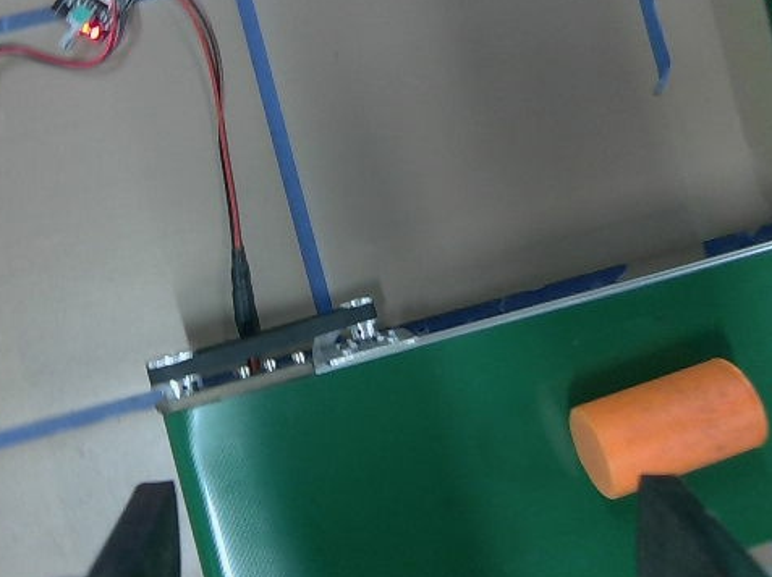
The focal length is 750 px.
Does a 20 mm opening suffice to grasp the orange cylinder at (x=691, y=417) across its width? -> no
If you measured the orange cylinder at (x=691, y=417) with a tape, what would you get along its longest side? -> 89 mm
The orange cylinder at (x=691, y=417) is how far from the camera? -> 363 mm
